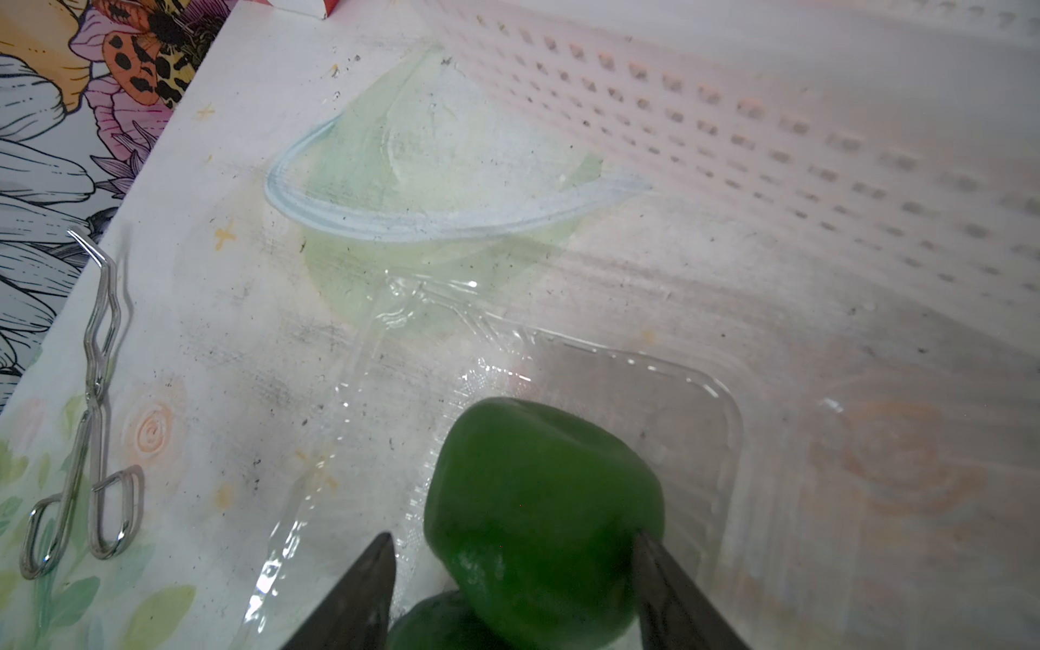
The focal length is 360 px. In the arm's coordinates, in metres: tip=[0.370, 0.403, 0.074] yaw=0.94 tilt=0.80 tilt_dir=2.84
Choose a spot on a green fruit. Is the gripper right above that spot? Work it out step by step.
Green fruit: pixel (543, 497)
Spot straight below the gripper: (513, 545)
Offset right in the picture ≈ 0.008 m
Offset up in the picture ≈ 0.011 m
Picture right, in the arm's axes = (cos(yaw), sin(yaw)) = (cos(0.94), sin(0.94)) = (0.590, 0.808)
Picture up, in the arm's axes = (-sin(yaw), cos(yaw)) = (-0.808, 0.590)
Move = offset right · picture right + offset up · picture up = 0.008 · (0.590, 0.808) + 0.011 · (-0.808, 0.590) = (-0.004, 0.013) m
Target = tip + move = (0.370, 0.403) + (-0.004, 0.013) = (0.366, 0.416) m
Distance to move = √((-0.004)² + 0.013²) = 0.014 m
Lined up (within 0.02 m)? 0.014 < 0.02, so yes
